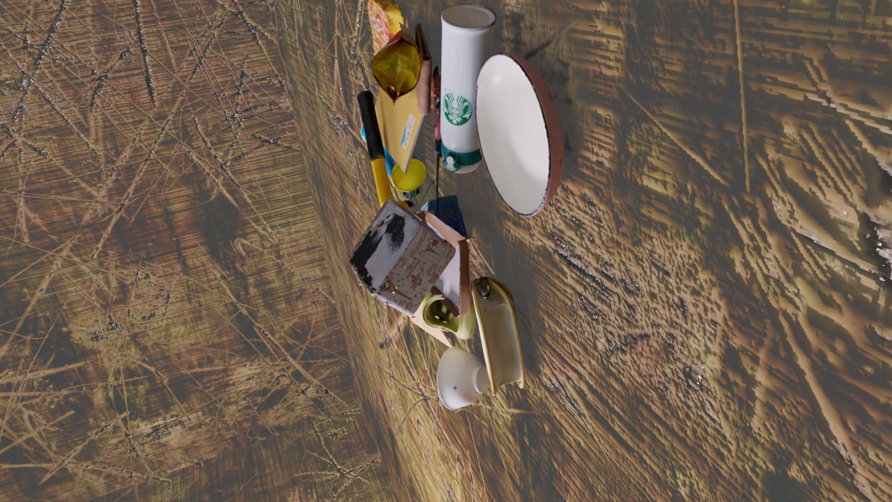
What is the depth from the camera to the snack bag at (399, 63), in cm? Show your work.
Edges: (378, 84), (418, 48)
Physical span across the view: about 8.6 cm
Span in pixels = sqrt((418 - 378)^2 + (84 - 48)^2) = 54 px
Focal length: about 640 px
Depth = focal length * physical span / span in pixels = 640 * 8.6 / 54 = 101.9 cm
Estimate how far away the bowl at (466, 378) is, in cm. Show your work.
Edges: (454, 346), (454, 410)
Physical span across the view: about 11.9 cm
Span in pixels = 410 - 346 = 64 px
Depth = focal length * physical span / span in pixels = 640 * 11.9 / 64 = 119.0 cm
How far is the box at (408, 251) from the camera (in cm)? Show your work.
Edges: (356, 246), (459, 305)
Physical span across the view: about 19.1 cm
Span in pixels = sqrt((459 - 356)^2 + (305 - 246)^2) = 119 px
Depth = focal length * physical span / span in pixels = 640 * 19.1 / 119 = 102.7 cm
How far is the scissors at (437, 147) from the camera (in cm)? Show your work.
Edges: (436, 66), (438, 216)
Physical span across the view: about 23.2 cm
Span in pixels = sqrt((438 - 436)^2 + (216 - 66)^2) = 150 px
Depth = focal length * physical span / span in pixels = 640 * 23.2 / 150 = 99.0 cm
